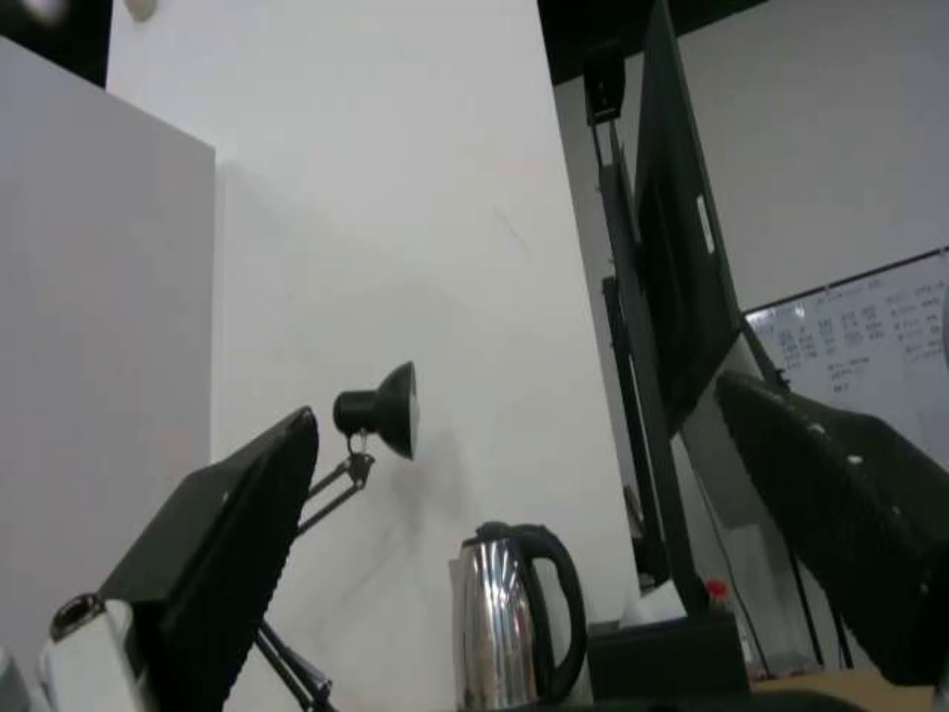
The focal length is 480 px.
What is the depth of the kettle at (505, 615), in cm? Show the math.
Physical size ≈ 20.0 cm
Edges: (453, 616), (584, 614)
Size in pixels = √((584 - 453)² + (616 - 614)²) = 131 px
Distance = focal length · physical size / size in pixels = 480 · 20.0 / 131 = 73.3 cm
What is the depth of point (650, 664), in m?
0.71
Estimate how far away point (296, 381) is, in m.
1.03
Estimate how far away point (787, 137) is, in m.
2.55
